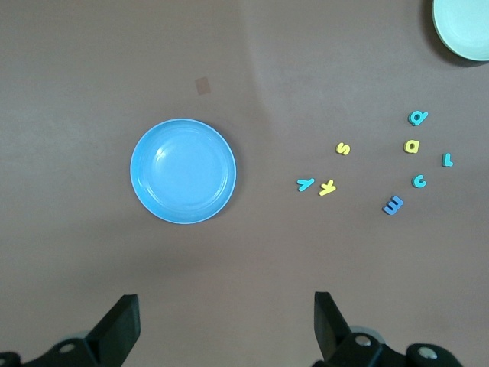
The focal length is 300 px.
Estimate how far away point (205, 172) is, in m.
0.572
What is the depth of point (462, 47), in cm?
54.0
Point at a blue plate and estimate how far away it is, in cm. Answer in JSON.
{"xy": [182, 162], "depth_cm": 56.8}
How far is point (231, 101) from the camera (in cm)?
56.0
